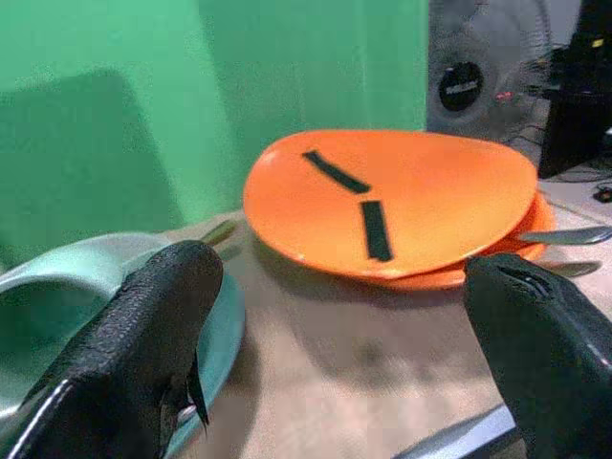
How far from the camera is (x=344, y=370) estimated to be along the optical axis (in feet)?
0.762

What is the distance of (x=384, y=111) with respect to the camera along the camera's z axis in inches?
17.60

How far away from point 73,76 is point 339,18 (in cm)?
24.9

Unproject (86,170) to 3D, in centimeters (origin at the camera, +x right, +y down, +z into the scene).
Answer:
(-20.7, -5.5, 36.3)

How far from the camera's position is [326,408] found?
0.214m

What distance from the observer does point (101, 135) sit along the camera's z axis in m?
0.354

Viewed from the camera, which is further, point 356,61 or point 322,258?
point 356,61

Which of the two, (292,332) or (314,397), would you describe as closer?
(314,397)

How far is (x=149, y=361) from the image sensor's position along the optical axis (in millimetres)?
64

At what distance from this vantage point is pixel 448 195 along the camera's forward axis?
0.290 metres

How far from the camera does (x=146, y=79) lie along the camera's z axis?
34.8cm

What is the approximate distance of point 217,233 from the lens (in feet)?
1.151

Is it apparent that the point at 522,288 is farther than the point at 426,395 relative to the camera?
No

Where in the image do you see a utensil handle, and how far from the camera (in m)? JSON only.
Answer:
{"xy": [560, 235], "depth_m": 0.217}

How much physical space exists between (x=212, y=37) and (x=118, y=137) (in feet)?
0.413

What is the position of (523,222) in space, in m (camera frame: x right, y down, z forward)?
(0.136, -0.005, 0.247)

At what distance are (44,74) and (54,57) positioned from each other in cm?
1.6

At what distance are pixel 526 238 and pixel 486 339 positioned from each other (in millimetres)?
165
